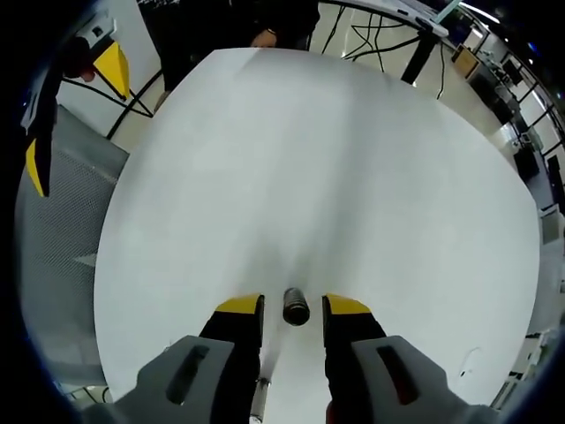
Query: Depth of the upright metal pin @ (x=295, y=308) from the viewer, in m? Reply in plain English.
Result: Along the camera's viewing axis, the upright metal pin @ (x=295, y=308) is 0.095 meters out.
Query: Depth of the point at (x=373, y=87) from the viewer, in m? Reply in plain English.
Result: Along the camera's viewing axis, the point at (x=373, y=87) is 0.220 meters out.
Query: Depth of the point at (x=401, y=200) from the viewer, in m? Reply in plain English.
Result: Along the camera's viewing axis, the point at (x=401, y=200) is 0.174 meters out.
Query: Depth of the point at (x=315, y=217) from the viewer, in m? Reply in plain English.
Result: Along the camera's viewing axis, the point at (x=315, y=217) is 0.167 meters out.
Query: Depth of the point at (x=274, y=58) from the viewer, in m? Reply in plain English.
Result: Along the camera's viewing axis, the point at (x=274, y=58) is 0.232 meters out.
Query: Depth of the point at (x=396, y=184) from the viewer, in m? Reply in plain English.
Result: Along the camera's viewing axis, the point at (x=396, y=184) is 0.178 meters out.
